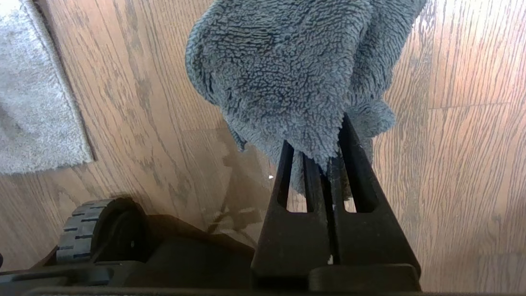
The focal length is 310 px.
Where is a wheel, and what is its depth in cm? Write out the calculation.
Location: (105, 228)
Edge pixels: (62, 232), (145, 227)
Size in the image = √((145 - 62)² + (232 - 227)²) = 83 px
True size ≈ 13.1 cm
Depth = focal length × true size / size in the image = 310 × 13.1 / 83 = 48.9 cm
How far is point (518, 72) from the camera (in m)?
0.449
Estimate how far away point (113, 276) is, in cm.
36.6
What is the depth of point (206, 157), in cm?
50.3
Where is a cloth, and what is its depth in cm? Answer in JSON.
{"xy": [34, 132], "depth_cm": 46.2}
